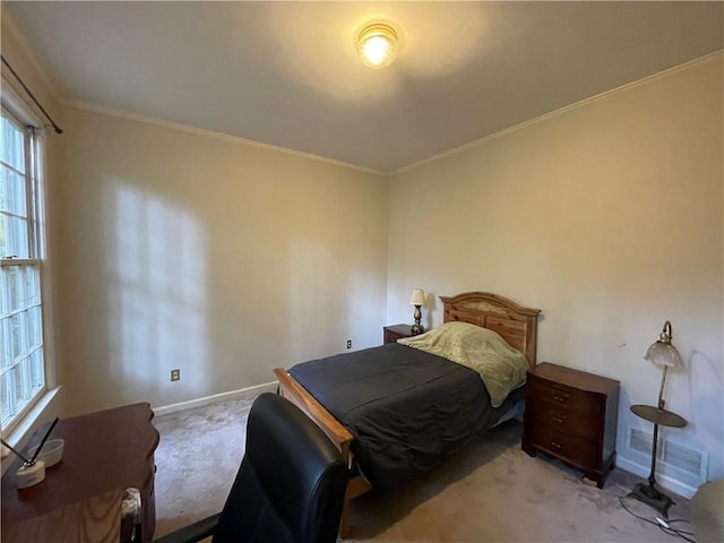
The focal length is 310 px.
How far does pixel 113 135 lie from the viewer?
2699mm

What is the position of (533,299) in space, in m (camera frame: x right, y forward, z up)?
(1.57, 2.87, -0.25)

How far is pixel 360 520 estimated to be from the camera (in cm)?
183

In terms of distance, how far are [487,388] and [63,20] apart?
348 centimetres

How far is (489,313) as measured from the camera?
10.4 feet

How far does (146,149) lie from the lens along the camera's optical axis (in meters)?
2.83

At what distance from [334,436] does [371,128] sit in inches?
103

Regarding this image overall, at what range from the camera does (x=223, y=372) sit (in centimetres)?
329

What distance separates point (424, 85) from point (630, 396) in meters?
2.70

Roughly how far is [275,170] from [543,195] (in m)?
2.73

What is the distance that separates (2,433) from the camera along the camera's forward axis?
5.19 feet

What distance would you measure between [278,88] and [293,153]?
1.33m

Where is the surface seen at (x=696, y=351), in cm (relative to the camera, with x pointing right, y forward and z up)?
(215, 202, -51)

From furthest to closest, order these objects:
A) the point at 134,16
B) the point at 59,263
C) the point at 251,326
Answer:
the point at 251,326 > the point at 59,263 > the point at 134,16

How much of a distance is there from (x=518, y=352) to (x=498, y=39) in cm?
241

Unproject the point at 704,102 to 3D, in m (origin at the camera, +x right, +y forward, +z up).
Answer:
(2.15, 1.97, 1.06)

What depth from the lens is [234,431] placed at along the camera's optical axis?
272 centimetres

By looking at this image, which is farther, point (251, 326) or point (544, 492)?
point (251, 326)

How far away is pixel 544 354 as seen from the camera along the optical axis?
9.11 feet

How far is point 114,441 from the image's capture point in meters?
1.32

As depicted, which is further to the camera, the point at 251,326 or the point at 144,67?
the point at 251,326

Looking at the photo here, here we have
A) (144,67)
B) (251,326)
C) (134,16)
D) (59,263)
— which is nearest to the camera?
(134,16)
